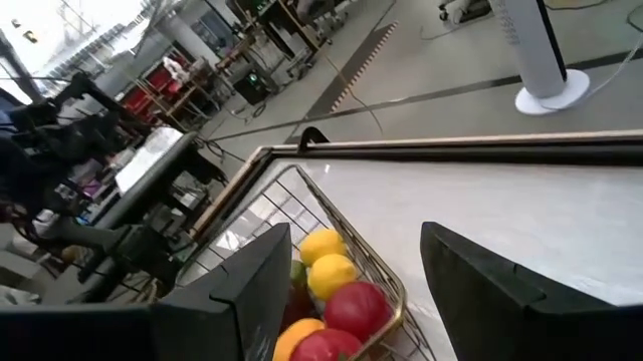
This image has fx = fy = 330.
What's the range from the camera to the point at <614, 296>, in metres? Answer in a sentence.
The point at <614, 296> appears at a camera distance of 0.23 m.
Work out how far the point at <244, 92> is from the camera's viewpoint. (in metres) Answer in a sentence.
From the viewpoint of this photo, the point at <244, 92> is 3.63 m away.
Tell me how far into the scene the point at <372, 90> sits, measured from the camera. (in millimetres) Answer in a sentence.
The camera is separated from the point at <372, 90> by 2600 mm.
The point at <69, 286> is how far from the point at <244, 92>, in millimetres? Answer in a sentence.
distance from the point at <244, 92> to the point at <69, 286> is roughly 2992 mm
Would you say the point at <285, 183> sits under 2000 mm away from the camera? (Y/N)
Y.
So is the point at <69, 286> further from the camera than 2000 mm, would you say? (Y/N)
N.
